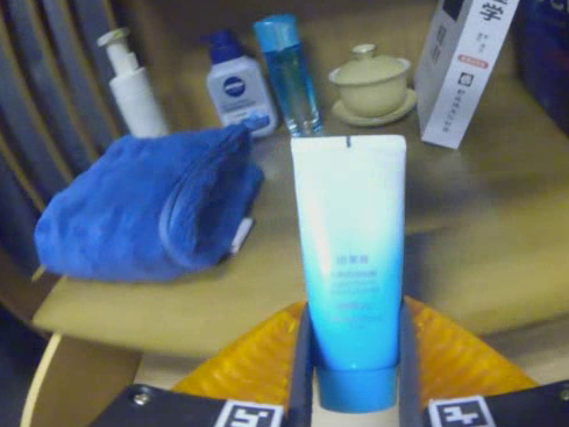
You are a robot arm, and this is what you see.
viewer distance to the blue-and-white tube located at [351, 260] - 4.9 inches
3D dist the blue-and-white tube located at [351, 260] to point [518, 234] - 5.2 inches
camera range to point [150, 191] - 9.7 inches
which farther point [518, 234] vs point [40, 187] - point [40, 187]
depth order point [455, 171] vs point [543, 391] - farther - point [455, 171]
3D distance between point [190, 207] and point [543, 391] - 8.5 inches
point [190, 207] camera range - 9.4 inches
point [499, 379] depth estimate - 3.2 inches
